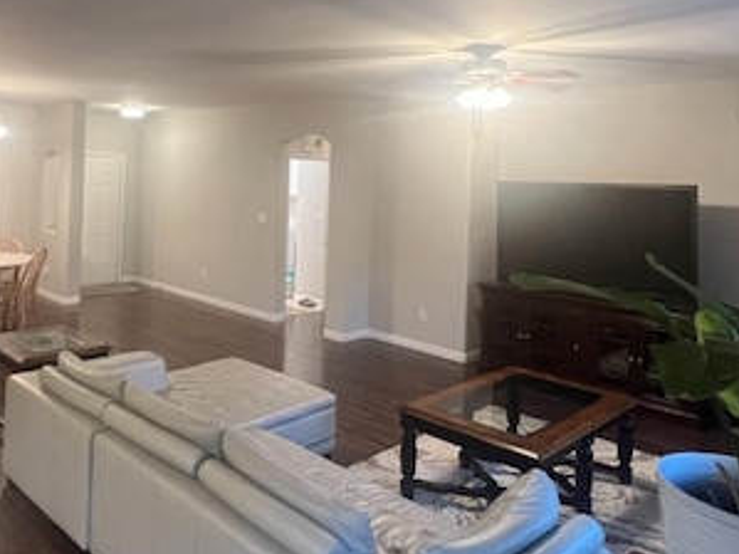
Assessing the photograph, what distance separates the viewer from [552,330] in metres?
6.18

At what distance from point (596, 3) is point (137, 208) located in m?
7.82

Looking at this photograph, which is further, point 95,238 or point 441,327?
point 95,238

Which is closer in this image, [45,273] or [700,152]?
[700,152]

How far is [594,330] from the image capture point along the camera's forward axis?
5.96 meters

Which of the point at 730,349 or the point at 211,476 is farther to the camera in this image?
the point at 211,476

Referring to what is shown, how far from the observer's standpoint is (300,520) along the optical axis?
2.17 m

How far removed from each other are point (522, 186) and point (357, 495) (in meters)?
4.08

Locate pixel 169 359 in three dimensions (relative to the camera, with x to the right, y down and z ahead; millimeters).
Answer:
(-1901, 752, 6115)

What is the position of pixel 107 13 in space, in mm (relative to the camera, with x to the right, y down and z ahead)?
(-1405, -1411, 3180)

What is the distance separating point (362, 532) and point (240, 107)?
668 cm

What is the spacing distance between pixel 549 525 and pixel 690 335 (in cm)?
92

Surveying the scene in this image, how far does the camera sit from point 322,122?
7161mm

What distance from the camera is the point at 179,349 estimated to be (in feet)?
21.2

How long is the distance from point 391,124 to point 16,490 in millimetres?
4989

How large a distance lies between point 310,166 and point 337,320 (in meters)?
3.59

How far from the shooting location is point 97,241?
29.8ft

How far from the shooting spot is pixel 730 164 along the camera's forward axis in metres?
5.71

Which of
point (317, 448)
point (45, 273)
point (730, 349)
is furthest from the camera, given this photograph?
point (45, 273)

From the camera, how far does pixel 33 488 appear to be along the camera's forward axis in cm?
327

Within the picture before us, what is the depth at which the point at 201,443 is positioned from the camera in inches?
101

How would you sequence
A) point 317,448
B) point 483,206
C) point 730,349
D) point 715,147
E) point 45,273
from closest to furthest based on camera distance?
point 730,349
point 317,448
point 715,147
point 483,206
point 45,273

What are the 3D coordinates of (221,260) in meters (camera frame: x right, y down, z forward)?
(-1.96, -0.23, 8.40)
